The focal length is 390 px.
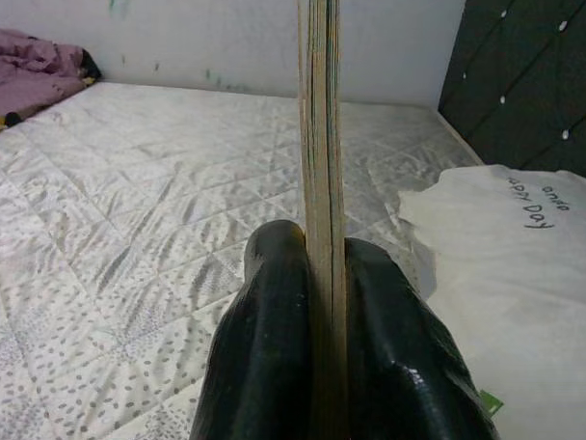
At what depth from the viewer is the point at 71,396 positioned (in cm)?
45.5

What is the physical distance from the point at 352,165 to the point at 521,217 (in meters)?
0.519

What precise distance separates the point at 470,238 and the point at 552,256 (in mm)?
105

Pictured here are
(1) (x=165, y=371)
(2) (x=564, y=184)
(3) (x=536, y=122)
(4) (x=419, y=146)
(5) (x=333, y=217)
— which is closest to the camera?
(5) (x=333, y=217)

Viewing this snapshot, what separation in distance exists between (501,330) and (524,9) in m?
0.871

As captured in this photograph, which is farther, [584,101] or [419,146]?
[419,146]

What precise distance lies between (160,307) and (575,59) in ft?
2.914

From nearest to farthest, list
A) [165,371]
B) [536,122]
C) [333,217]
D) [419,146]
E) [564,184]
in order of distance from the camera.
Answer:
[333,217]
[165,371]
[564,184]
[536,122]
[419,146]

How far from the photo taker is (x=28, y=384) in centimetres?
46.3

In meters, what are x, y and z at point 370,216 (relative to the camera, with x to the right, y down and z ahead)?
(0.163, -0.007, 0.827)

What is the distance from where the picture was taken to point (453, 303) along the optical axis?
501 millimetres

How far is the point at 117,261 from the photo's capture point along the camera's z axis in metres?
0.648

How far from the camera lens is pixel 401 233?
782 mm

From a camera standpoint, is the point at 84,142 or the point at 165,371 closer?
the point at 165,371

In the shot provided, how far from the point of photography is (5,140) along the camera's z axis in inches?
39.26

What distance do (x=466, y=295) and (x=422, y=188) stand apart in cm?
49.7

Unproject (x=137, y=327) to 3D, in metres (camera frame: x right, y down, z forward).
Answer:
(-0.215, 0.148, 0.542)

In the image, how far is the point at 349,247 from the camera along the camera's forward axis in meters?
0.082

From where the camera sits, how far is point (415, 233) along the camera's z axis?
0.676m

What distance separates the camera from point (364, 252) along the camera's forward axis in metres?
0.079

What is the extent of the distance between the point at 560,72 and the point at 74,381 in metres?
1.007

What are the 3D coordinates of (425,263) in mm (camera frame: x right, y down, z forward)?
(203, 67, 603)
